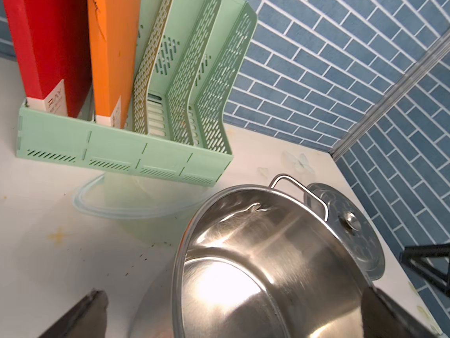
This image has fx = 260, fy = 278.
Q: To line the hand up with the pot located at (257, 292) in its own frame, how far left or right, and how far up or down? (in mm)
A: The alignment correction needed for the pot located at (257, 292) in the gripper frame is 37 mm to the right and 309 mm down.
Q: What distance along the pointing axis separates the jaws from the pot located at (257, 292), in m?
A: The along-axis distance from the fingertips to the pot located at (257, 292) works out to 0.220 m.
